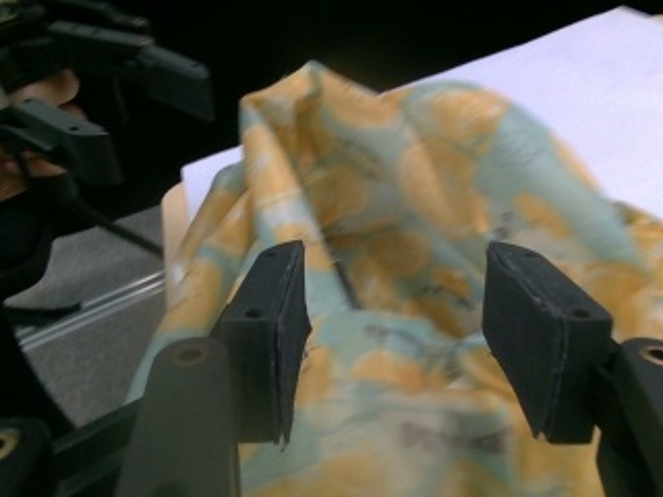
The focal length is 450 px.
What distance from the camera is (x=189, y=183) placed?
1.366 feet

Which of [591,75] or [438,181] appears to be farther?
[591,75]

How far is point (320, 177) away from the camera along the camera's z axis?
0.250m

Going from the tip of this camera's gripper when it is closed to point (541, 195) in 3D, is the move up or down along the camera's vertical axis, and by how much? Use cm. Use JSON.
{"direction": "up", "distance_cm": 3.0}

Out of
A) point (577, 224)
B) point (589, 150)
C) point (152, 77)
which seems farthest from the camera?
point (589, 150)

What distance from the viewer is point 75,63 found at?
222mm

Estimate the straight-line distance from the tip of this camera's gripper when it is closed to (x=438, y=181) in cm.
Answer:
12.7

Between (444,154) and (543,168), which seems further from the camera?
(444,154)

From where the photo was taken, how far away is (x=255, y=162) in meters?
0.205

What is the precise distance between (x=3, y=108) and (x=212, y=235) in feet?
0.314

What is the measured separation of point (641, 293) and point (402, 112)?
134 mm

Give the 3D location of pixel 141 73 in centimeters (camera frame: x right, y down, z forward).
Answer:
(-8.9, -8.3, 21.7)

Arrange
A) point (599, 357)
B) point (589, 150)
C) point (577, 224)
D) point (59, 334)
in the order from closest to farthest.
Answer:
point (599, 357)
point (577, 224)
point (589, 150)
point (59, 334)

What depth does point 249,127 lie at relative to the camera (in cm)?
21.7

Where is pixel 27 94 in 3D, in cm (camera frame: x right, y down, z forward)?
(-15.0, -7.6, 22.9)

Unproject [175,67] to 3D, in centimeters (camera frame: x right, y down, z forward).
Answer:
(-6.9, -8.1, 20.4)

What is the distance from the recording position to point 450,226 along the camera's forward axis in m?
0.228

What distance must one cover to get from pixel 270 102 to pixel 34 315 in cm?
141.6

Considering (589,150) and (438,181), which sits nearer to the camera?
(438,181)

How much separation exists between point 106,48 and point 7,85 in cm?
5.1

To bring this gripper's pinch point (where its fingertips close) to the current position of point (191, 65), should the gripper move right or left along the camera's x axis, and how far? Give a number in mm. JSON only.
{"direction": "left", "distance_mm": 77}

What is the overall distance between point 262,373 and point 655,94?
0.427m

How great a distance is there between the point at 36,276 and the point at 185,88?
19.6cm

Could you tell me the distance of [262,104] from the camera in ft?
0.738

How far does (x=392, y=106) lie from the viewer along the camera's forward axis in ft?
0.734

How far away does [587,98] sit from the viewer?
1.227 feet

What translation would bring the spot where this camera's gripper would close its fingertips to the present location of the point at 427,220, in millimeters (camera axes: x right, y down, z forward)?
(36, -21, 122)
